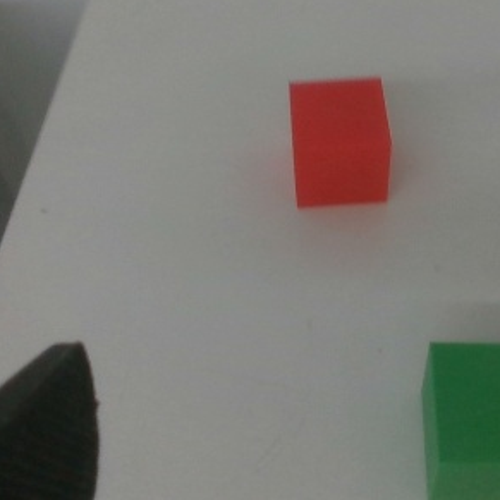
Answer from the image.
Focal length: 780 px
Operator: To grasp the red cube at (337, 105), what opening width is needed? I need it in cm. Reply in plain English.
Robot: I'd estimate 5.0 cm.
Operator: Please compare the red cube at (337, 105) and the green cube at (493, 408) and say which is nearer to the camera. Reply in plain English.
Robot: Closer: the green cube
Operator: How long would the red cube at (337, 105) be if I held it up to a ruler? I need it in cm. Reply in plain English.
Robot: around 6.9 cm
